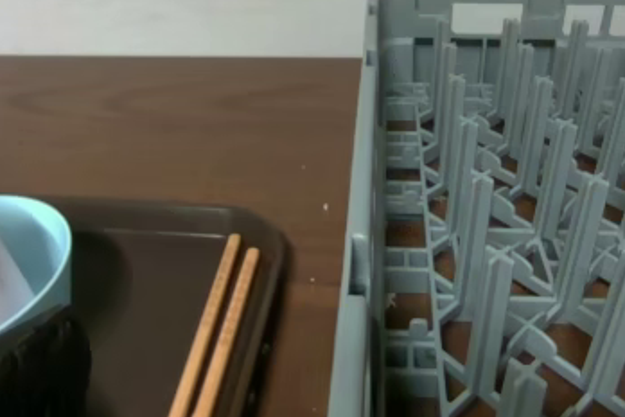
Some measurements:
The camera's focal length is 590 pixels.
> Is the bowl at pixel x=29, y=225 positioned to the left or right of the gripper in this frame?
left
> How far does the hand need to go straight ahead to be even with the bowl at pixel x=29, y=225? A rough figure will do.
0.19 m
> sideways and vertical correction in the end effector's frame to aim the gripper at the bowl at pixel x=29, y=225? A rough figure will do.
0.18 m to the left / 0.10 m down
